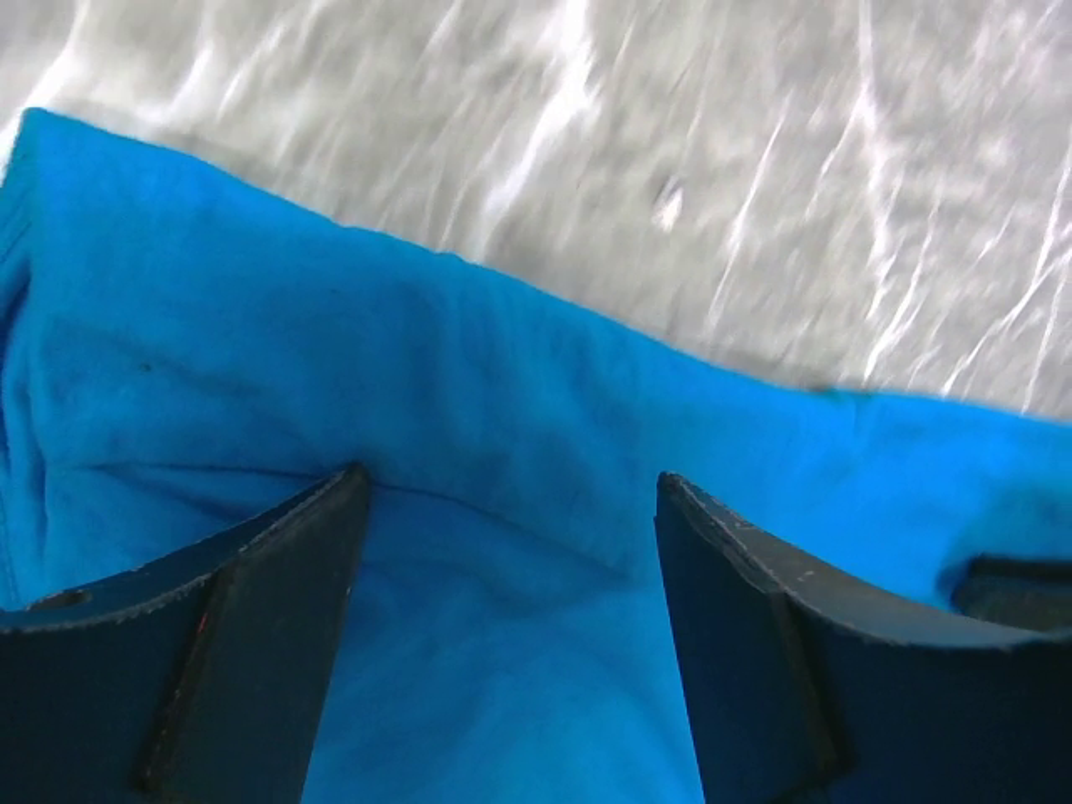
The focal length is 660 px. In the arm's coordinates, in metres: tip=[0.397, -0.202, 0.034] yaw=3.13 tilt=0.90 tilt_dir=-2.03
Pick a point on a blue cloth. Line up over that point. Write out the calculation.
Blue cloth: pixel (213, 344)
Spot straight below the gripper: (482, 473)
Offset right in the picture ≈ -0.058 m
Offset up in the picture ≈ 0.031 m
Picture right, in the arm's axes = (cos(yaw), sin(yaw)) = (cos(3.13), sin(3.13)) = (-1.000, 0.012)
Picture up, in the arm's axes = (-sin(yaw), cos(yaw)) = (-0.012, -1.000)
Move = offset right × picture right + offset up × picture up = -0.058 × (-1.000, 0.012) + 0.031 × (-0.012, -1.000) = (0.058, -0.032) m
Target = tip + move = (0.397, -0.202) + (0.058, -0.032) = (0.455, -0.234) m
Length of the move = √(0.058² + (-0.032)²) = 0.066 m
Lined up already (within 0.02 m)? 0.066 ≥ 0.02, so no
